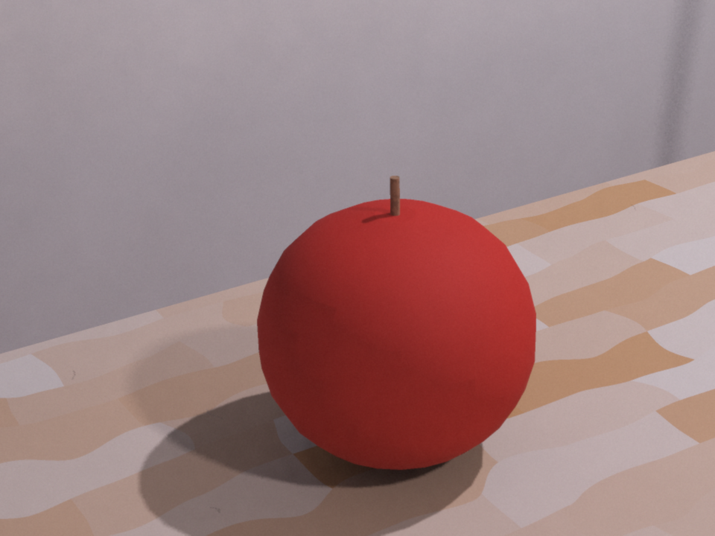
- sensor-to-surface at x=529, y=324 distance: 348 millimeters
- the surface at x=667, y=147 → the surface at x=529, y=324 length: 482 millimeters
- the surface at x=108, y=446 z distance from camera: 380 millimeters
